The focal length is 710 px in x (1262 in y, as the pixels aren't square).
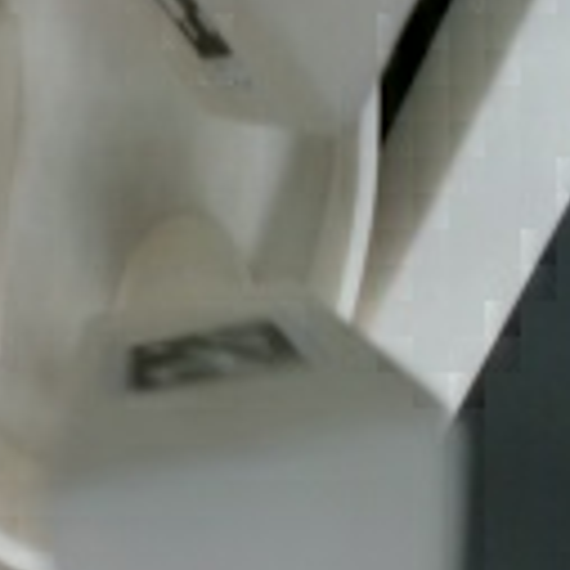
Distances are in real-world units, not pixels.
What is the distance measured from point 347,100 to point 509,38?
0.08m

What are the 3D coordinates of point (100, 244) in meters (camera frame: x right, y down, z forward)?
(-0.040, -0.005, 0.152)

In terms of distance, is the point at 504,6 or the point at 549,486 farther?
the point at 549,486

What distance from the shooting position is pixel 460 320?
141 millimetres

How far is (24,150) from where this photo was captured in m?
0.14

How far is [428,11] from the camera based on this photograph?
0.16 metres

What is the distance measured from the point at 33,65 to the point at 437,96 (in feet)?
0.27

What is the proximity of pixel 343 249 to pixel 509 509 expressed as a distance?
0.251 ft

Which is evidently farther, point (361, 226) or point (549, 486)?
point (549, 486)

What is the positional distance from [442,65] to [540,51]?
0.073 ft

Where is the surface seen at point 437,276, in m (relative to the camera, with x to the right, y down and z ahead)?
(0.029, -0.001, 0.139)

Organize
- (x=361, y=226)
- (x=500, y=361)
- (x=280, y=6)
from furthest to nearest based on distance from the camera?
(x=500, y=361) → (x=361, y=226) → (x=280, y=6)

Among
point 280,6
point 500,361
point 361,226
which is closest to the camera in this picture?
point 280,6

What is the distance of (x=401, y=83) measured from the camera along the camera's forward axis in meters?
0.16

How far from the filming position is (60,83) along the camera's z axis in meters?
0.14

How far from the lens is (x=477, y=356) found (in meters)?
0.14

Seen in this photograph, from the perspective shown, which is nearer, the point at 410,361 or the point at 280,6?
the point at 280,6

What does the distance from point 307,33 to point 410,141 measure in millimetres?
89

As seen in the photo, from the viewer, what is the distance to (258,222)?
0.15m

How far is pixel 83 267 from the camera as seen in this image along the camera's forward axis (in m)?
0.15

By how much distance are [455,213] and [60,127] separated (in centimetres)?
8.0

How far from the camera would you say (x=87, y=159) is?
0.15 metres

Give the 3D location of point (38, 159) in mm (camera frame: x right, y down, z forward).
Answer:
(-52, -15, 146)
